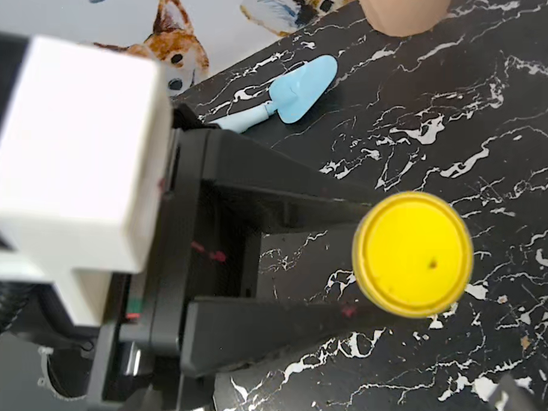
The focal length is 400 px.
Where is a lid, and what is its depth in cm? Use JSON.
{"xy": [414, 254], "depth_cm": 11.4}
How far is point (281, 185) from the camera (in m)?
0.142
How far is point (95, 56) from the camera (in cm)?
6.9
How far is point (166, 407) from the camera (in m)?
0.133
